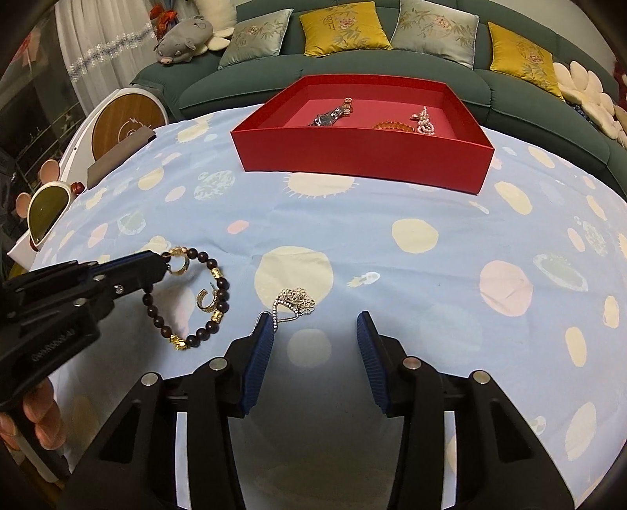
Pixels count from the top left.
Looking at the spot at <269, 372> and the spot at <372, 243>, what sits nearer the lens is the spot at <269, 372>.
Looking at the spot at <488, 182> and the spot at <411, 246>, what sits nearer the lens is the spot at <411, 246>.
Looking at the spot at <507, 305> and the spot at <120, 209>, what sits nearer the lens is the spot at <507, 305>.
The estimated depth of the spot at <212, 240> from the camera is 18.8 cm.
